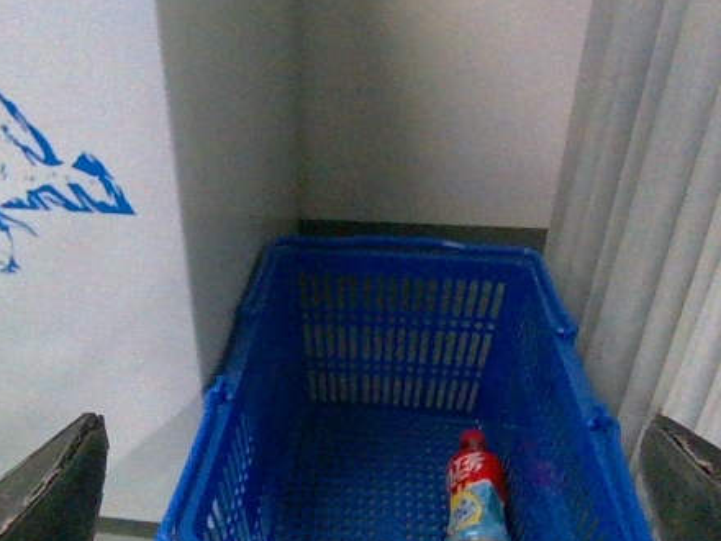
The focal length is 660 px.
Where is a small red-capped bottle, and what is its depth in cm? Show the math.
Position in the image: (476, 504)
Opposite edges: (450, 506), (507, 499)
Size in the image = sqrt((507 - 450)**2 + (506 - 499)**2) = 57 px
Real size ~ 6.3 cm
Distance from the camera = focal length * real size / size in the image = 660 * 6.3 / 57 = 72.9 cm
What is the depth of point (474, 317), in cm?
81.5
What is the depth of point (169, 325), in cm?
52.8
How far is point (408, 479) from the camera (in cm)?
79.5
